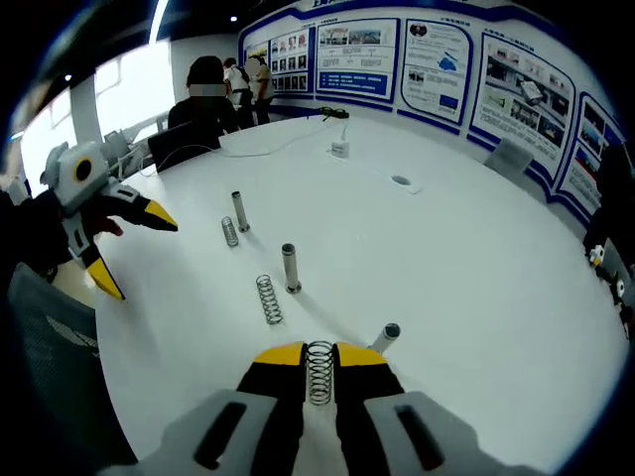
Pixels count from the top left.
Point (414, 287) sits two hundred sixteen millimetres from the camera.
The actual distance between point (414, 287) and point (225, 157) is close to five hundred forty-three millimetres.
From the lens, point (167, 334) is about one hundred fifty-nine millimetres away.
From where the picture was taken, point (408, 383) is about one hundred forty-one millimetres away.
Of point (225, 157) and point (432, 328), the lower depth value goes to point (432, 328).
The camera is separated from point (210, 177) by four hundred six millimetres.
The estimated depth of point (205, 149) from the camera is five hundred forty-four millimetres.
